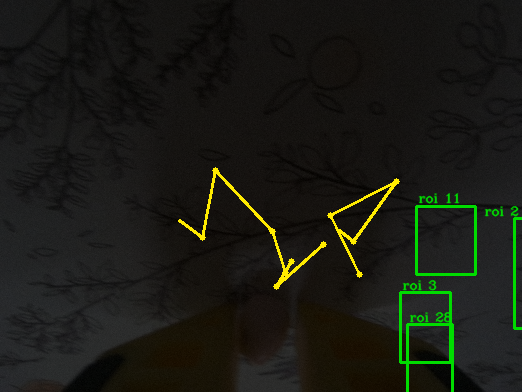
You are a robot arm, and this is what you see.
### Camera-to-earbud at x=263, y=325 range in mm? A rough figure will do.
80 millimetres.

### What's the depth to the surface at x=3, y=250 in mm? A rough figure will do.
76 millimetres.

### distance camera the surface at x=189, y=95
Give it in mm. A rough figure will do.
57 millimetres.

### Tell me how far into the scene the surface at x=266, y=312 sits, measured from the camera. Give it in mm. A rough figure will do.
82 millimetres.

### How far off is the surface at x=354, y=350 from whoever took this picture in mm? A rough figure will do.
72 millimetres.

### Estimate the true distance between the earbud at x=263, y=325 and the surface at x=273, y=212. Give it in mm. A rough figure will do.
30 millimetres.

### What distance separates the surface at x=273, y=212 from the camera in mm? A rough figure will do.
72 millimetres.

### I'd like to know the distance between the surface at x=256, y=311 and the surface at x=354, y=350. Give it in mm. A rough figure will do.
25 millimetres.

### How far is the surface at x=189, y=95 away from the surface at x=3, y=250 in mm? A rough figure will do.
62 millimetres.

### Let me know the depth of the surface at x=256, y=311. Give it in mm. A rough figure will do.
83 millimetres.

